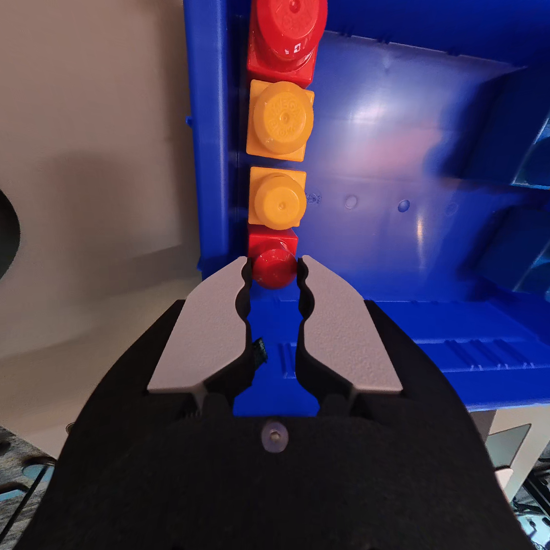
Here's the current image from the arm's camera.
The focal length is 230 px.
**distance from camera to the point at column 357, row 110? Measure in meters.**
0.149 meters

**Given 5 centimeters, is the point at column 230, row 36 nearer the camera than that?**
nope

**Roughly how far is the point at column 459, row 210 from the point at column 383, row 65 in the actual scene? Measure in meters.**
0.125 meters

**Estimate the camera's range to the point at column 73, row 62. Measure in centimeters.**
12.6 centimeters

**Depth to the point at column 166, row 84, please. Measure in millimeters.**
135 millimeters

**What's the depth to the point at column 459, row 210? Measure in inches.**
7.5 inches

